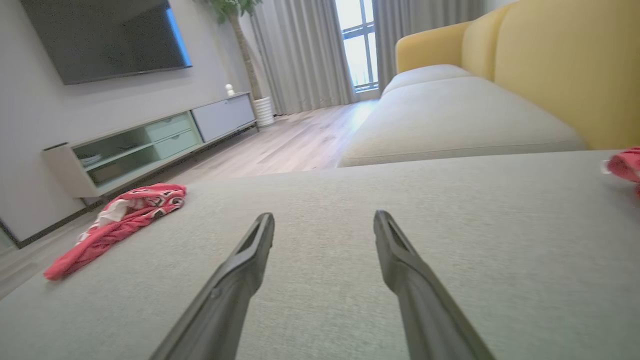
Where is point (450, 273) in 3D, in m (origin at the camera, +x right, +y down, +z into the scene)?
(0.109, 0.061, 0.204)

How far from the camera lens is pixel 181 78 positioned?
2.57m

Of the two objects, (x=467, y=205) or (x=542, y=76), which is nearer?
(x=467, y=205)

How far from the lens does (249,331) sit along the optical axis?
8.14 inches

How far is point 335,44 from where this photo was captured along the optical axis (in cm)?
337.0

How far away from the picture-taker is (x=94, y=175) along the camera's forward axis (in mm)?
1761

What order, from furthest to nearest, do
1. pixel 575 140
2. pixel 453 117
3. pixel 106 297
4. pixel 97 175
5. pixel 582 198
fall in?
pixel 97 175, pixel 453 117, pixel 575 140, pixel 106 297, pixel 582 198

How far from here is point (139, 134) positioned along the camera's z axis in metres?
1.95

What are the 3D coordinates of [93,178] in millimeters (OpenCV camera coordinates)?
(-1667, -160, 1760)

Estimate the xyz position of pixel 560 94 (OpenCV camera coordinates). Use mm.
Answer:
(637, -280, 622)

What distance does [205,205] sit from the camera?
1.472 feet

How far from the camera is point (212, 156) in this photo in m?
2.54

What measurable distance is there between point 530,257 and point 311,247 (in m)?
0.20

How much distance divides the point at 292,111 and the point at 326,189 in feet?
12.89

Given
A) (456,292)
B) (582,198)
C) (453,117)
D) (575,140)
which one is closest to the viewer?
(456,292)

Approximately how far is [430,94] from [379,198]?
0.86 m

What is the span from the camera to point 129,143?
1.96 m

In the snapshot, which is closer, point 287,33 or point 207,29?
point 207,29

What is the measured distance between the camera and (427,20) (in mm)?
2902

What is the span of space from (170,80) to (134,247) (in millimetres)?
2741

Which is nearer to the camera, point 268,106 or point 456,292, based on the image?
point 456,292

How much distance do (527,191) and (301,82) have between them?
395.1 cm

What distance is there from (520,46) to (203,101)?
291.8cm
